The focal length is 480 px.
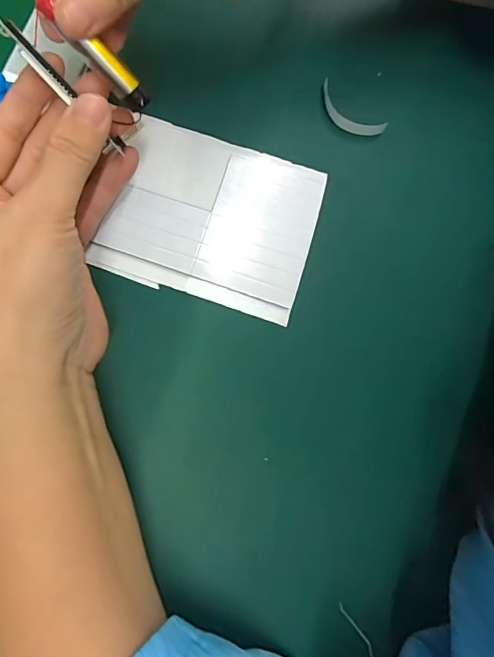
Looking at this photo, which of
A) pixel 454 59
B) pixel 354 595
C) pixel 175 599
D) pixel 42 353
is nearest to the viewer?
pixel 42 353

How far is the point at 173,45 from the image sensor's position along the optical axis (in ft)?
0.79

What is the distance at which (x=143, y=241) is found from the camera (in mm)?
223

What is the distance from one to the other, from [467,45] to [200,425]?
0.24 meters

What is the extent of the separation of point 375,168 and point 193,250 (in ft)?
0.34

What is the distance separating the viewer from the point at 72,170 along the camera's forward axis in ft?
0.53

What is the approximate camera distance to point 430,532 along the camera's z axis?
237 millimetres

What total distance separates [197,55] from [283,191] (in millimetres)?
94

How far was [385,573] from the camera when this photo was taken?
23.2 cm

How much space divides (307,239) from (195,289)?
6.0 centimetres

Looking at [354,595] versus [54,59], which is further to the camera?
[354,595]

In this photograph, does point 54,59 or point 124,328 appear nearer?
point 54,59

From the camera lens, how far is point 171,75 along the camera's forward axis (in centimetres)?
23.9

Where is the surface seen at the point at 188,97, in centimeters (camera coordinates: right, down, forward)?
(-3.1, -12.3, 23.8)

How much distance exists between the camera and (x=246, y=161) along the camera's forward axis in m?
0.23

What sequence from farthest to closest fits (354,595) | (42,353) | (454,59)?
(454,59)
(354,595)
(42,353)

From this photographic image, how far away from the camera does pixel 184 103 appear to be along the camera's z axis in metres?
0.24

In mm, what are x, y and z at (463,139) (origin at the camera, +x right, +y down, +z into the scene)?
(111, -100, 255)

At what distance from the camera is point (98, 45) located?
0.16 metres

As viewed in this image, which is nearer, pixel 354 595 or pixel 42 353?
pixel 42 353

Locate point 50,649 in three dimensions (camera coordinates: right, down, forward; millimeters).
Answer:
(-59, 93, 154)

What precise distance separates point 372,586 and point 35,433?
6.16 inches

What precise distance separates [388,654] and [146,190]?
220 millimetres
